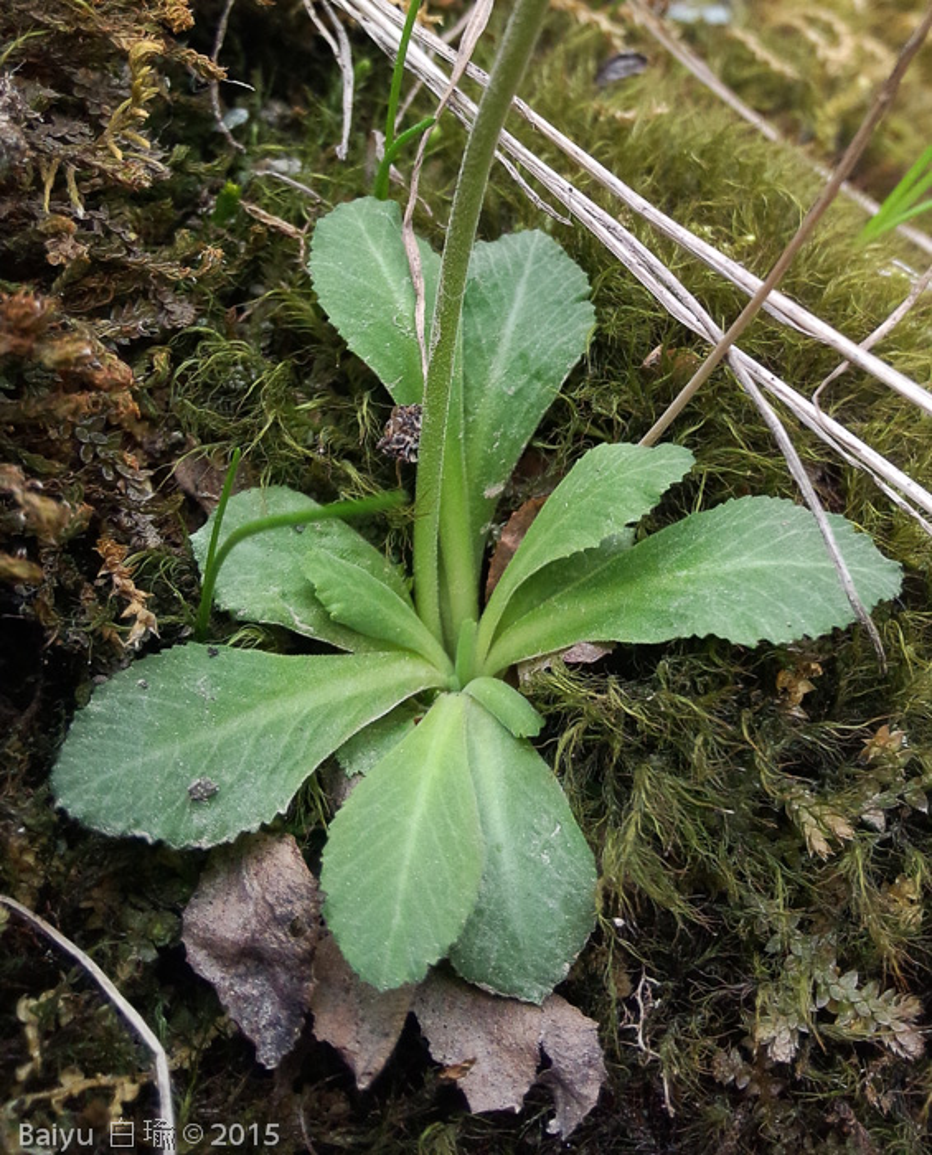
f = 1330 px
Q: Determine the physical width of the brown debris near (258,938).
A. 15 mm
B. 26 mm
A: A.
Q: For a 140 mm opening, is the plant rosette near (444,687) narrow enough?
A. No
B. Yes
A: B.
Q: Tell me the width of the green leaf near (710,583) in the real world. (in millimetres)
A: 14 mm
